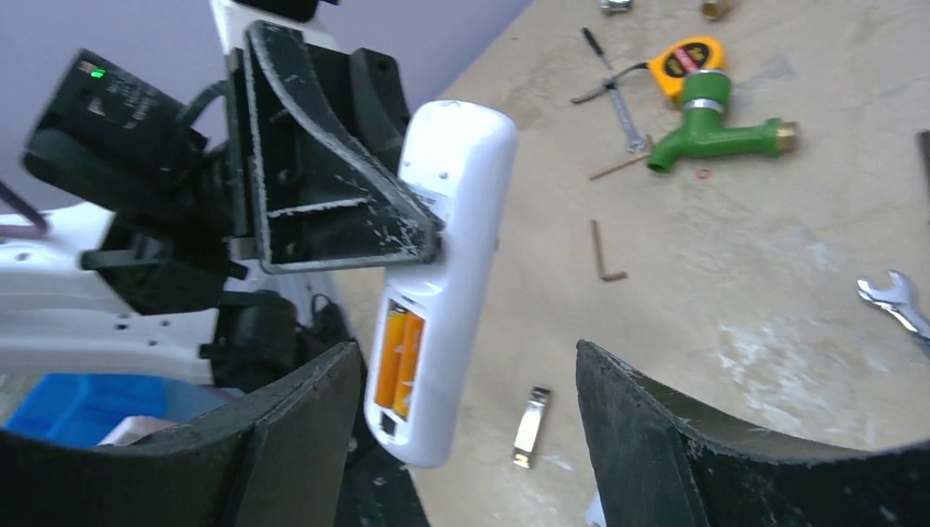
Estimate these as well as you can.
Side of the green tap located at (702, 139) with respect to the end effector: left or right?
Right.
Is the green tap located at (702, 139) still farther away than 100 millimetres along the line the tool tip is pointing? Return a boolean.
True
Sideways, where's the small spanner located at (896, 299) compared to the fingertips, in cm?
Right 24.8 centimetres.
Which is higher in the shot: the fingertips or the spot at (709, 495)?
The fingertips.
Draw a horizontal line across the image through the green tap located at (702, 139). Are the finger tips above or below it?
Below.
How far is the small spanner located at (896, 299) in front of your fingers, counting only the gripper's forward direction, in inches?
Roughly 3.6 inches.
